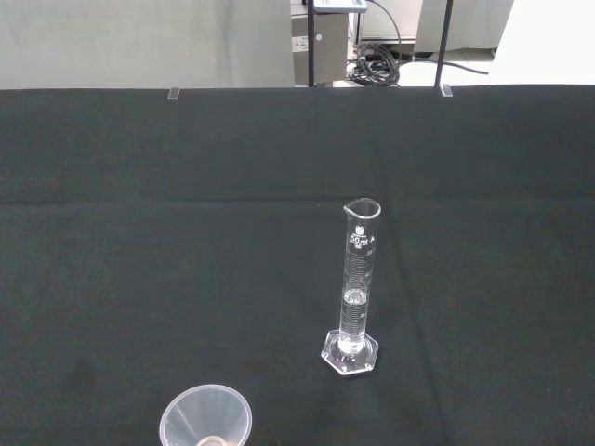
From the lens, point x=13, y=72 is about 81.6 inches away.
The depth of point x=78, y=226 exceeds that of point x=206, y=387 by 13.3 inches.
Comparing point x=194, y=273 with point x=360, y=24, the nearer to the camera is point x=194, y=273.
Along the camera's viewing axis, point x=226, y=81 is 85.8 inches out.
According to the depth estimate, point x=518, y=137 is 36.6 inches from the camera.
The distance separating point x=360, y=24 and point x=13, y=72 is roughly 59.0 inches.
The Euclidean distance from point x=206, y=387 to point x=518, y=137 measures 28.1 inches.
